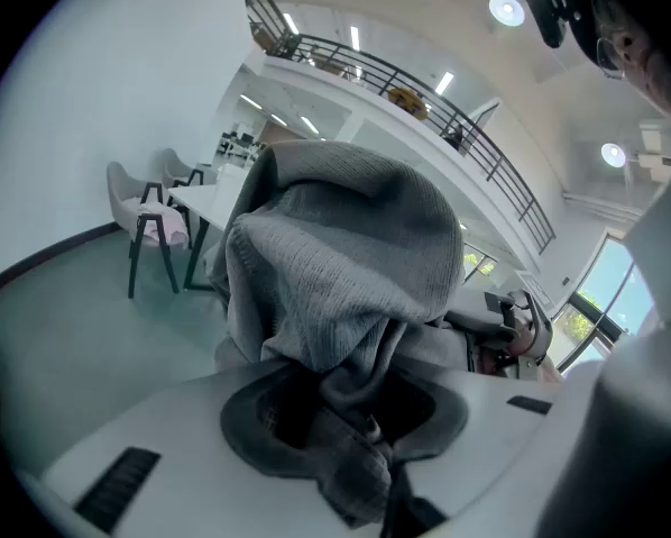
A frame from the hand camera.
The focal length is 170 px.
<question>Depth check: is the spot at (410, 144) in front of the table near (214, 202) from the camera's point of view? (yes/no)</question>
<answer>no</answer>
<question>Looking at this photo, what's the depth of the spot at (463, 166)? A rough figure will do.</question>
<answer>around 2.3 metres</answer>
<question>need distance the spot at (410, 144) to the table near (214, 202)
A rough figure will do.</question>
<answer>around 3.1 metres</answer>
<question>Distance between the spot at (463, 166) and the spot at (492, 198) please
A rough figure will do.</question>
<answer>around 0.9 metres</answer>
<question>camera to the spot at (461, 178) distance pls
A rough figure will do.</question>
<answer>around 2.4 metres</answer>
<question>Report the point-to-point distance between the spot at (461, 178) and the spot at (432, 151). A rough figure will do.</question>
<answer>around 0.7 metres</answer>
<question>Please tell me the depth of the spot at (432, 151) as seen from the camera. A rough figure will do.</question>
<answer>around 2.3 metres</answer>
